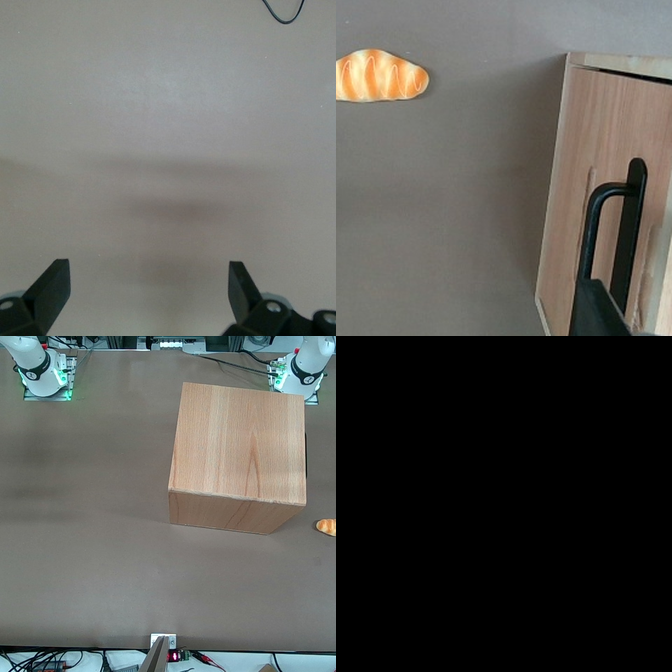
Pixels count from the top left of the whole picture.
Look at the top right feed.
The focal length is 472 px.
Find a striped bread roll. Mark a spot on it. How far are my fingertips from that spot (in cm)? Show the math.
Where the fingertips would meet: at (436, 266), depth ≈ 16.3 cm
Striped bread roll: at (373, 75), depth ≈ 55.4 cm
Forward = object depth − fingertip depth = 55.4 − 16.3 = 39.1 cm
Right of the fingertips ≈ -10.4 cm
Down from the fingertips ≈ -10.0 cm
Total distance = √(forward² + right² + down²) = √(39.1² + (-10.4)² + (-10.0)²) = 41.7 cm
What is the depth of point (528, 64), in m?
0.597
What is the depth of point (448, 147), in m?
0.609
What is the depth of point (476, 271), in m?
0.635
